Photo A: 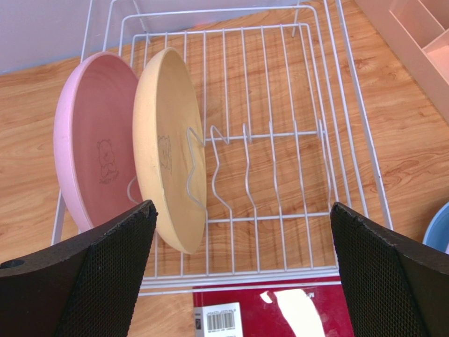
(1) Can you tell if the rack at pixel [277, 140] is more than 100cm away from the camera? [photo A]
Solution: No
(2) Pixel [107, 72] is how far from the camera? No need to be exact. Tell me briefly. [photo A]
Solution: Roughly 30cm from the viewpoint.
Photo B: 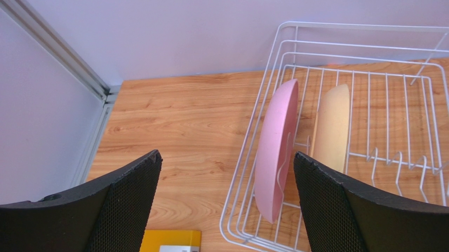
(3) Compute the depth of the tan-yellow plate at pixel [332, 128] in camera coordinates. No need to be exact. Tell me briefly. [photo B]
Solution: 22cm or so.
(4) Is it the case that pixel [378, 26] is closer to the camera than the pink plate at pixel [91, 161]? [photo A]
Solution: No
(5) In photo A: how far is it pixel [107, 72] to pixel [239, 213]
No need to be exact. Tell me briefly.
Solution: Looks like 22cm.
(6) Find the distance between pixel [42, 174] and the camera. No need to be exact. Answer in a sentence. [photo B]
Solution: Its depth is about 47cm.
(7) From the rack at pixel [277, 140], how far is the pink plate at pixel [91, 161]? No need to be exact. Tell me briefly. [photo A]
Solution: Roughly 24cm in a straight line.
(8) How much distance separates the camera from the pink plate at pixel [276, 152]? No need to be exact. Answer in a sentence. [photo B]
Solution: The pink plate at pixel [276, 152] sits about 23cm away.
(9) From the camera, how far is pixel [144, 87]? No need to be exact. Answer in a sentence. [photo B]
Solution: Its depth is about 58cm.
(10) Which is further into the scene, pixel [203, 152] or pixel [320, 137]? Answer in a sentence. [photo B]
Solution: Pixel [203, 152], it's more distant.
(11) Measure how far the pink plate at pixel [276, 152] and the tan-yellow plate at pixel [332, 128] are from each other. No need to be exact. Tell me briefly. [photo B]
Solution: About 6cm apart.
